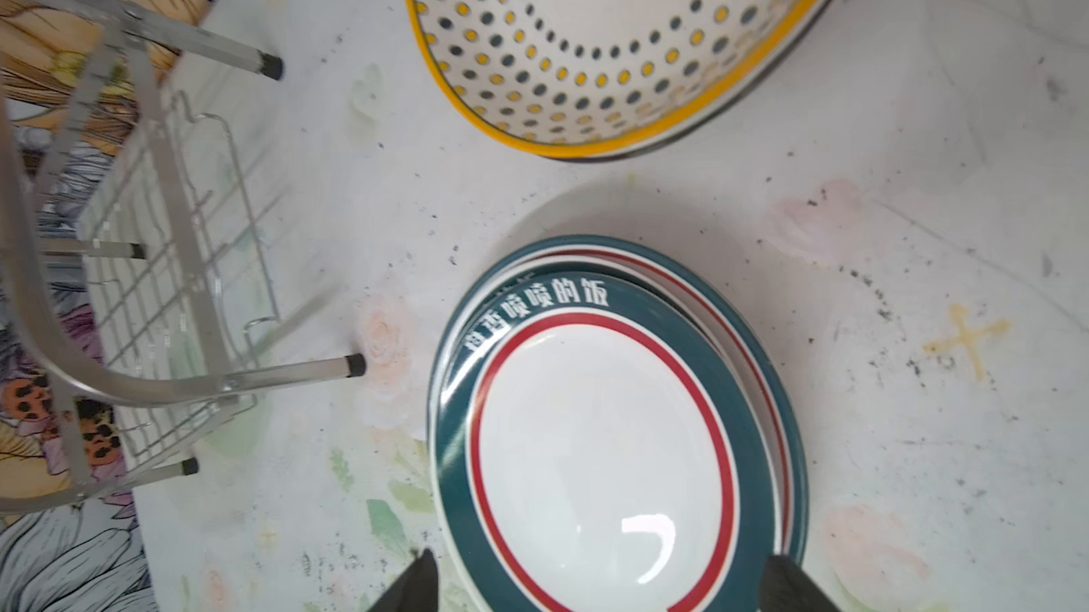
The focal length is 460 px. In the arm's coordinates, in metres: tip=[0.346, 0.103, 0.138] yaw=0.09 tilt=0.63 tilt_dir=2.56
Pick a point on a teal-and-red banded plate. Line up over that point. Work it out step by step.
Teal-and-red banded plate: pixel (610, 511)
Where the gripper would land: (720, 434)
Error right in the picture ≈ -0.058 m
Error up in the picture ≈ -0.051 m
Picture right, in the arm's axes = (cos(yaw), sin(yaw)) = (cos(0.09), sin(0.09)) = (0.996, 0.090)
Picture up, in the arm's axes = (-sin(yaw), cos(yaw)) = (-0.090, 0.996)
Move = error right × picture right + error up × picture up = -0.058 × (0.996, 0.090) + (-0.051) × (-0.090, 0.996) = (-0.053, -0.056) m
New position = tip + move = (0.346, 0.103) + (-0.053, -0.056) = (0.293, 0.047) m
Length of the move = √((-0.053)² + (-0.056)²) = 0.077 m
Lined up before the move (within 0.02 m)? 0.077 ≥ 0.02, so no
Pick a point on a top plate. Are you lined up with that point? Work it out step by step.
Top plate: pixel (601, 14)
Where the gripper would land: (720, 434)
Error right in the picture ≈ -0.055 m
Error up in the picture ≈ 0.163 m
Picture right, in the arm's axes = (cos(yaw), sin(yaw)) = (cos(0.09), sin(0.09)) = (0.996, 0.090)
Picture up, in the arm's axes = (-sin(yaw), cos(yaw)) = (-0.090, 0.996)
Move = error right × picture right + error up × picture up = -0.055 × (0.996, 0.090) + 0.163 × (-0.090, 0.996) = (-0.069, 0.157) m
New position = tip + move = (0.346, 0.103) + (-0.069, 0.157) = (0.277, 0.260) m
Length of the move = √((-0.069)² + 0.157²) = 0.171 m
Lined up (within 0.02 m)? 0.171 ≥ 0.02, so no
